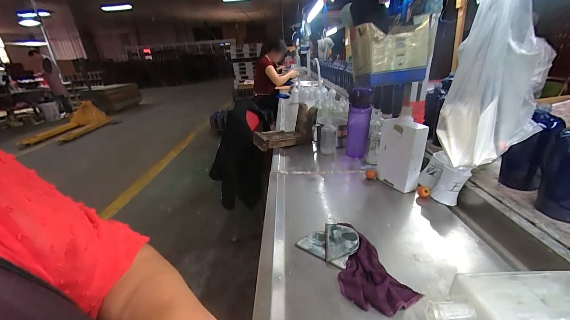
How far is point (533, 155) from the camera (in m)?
0.536
